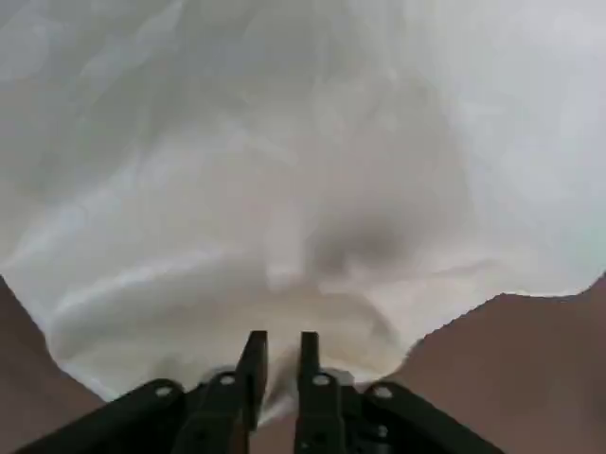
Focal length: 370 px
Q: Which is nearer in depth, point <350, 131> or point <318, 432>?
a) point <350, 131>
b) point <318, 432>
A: b
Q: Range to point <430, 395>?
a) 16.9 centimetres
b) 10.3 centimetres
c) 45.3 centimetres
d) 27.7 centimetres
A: d
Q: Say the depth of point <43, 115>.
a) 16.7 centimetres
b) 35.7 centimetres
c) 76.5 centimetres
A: a
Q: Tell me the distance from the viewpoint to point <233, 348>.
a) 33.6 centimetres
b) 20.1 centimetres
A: b
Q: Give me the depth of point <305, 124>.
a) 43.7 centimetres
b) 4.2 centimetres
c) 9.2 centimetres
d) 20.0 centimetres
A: d
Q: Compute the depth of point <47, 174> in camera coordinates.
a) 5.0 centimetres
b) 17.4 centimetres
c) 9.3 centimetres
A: b
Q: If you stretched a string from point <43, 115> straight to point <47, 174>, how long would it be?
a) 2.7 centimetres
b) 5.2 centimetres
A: a
